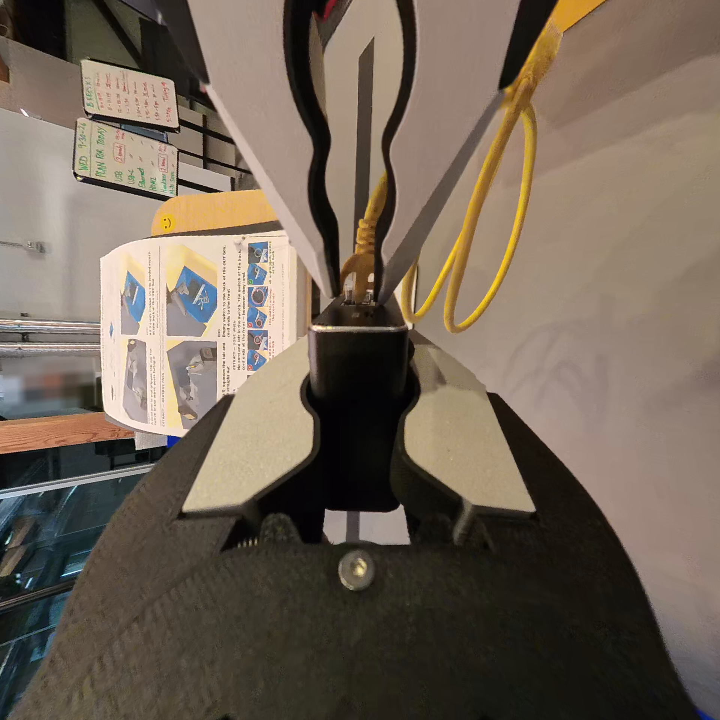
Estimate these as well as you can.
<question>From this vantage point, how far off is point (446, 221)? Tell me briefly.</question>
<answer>Roughly 1.3 feet from the viewpoint.</answer>
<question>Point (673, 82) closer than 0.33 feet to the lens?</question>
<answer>No</answer>
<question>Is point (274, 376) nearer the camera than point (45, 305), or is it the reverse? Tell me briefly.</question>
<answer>The nearer one is point (274, 376).</answer>
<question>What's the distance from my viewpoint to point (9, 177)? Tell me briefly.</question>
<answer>Roughly 10.4 feet.</answer>
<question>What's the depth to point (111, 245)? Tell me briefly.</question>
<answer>The depth is 11.9 feet.</answer>
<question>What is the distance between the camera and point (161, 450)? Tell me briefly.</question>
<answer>About 12.6 feet.</answer>
